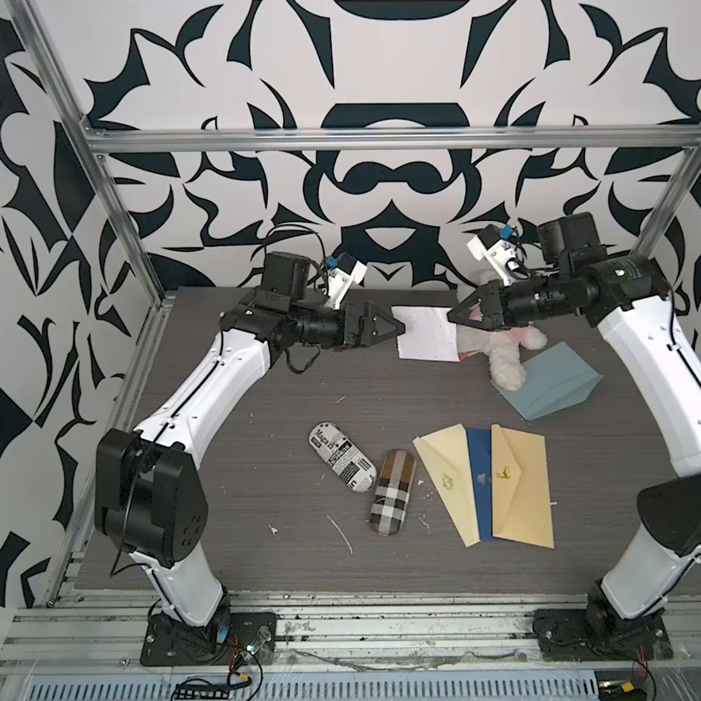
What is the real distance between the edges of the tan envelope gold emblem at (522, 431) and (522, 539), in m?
0.206
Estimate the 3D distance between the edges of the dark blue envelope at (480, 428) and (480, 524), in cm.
18.3
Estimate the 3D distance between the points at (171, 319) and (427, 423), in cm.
66.1
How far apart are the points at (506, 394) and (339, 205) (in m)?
0.547
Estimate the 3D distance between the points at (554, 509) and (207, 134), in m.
0.956
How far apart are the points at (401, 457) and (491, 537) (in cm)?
20.7
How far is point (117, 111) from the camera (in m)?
0.908
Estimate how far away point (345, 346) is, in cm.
70.7
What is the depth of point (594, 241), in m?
0.587
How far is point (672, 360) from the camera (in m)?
0.492
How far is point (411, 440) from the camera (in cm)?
96.5
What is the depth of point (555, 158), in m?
1.001
